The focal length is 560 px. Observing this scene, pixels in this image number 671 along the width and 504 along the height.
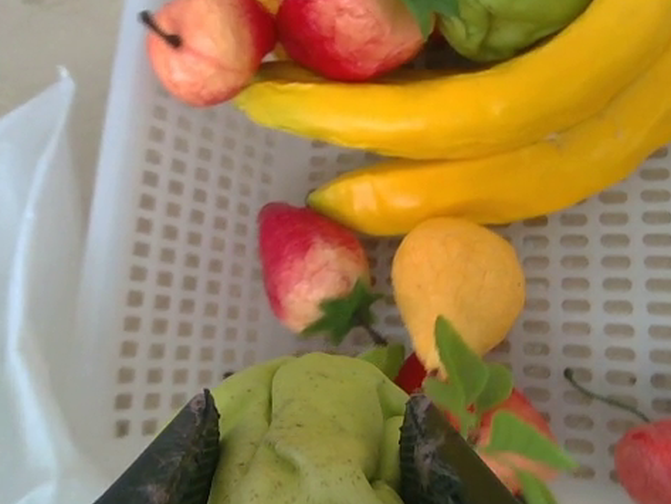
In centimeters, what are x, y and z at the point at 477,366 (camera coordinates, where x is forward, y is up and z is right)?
(20.2, -4.1, 5.0)

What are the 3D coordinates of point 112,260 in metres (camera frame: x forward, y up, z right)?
(0.235, -0.004, -0.096)

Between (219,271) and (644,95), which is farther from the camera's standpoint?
(219,271)

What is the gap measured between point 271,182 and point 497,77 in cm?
13.4

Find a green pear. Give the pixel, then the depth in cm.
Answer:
(308,469), 8.0 cm

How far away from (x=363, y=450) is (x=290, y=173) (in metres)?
0.231

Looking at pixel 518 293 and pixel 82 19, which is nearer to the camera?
pixel 518 293

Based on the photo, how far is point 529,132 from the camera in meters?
0.220

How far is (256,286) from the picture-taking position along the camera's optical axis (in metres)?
0.288

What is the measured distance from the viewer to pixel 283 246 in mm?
251

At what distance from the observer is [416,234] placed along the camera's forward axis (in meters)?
0.228

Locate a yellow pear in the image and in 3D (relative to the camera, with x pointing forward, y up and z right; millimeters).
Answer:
(457,274), at (212, -8, 45)

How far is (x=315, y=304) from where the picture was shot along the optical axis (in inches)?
9.43

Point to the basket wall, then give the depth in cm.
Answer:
(159,256), 25.3 cm

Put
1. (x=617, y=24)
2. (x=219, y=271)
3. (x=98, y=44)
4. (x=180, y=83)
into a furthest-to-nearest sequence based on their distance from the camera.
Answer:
1. (x=98, y=44)
2. (x=219, y=271)
3. (x=180, y=83)
4. (x=617, y=24)

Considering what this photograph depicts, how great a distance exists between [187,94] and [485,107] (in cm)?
12.0

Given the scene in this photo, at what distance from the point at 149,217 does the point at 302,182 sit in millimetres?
91

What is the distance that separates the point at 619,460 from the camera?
20.4cm

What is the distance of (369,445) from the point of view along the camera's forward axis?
3.54 inches

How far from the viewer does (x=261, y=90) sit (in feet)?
0.792
